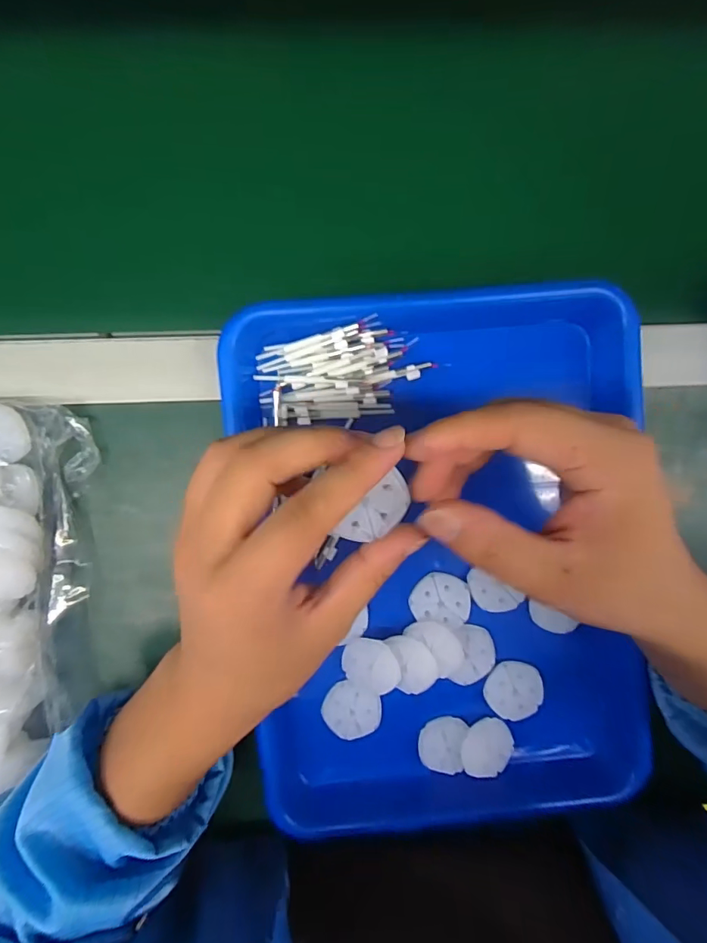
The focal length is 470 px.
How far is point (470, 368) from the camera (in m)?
0.280
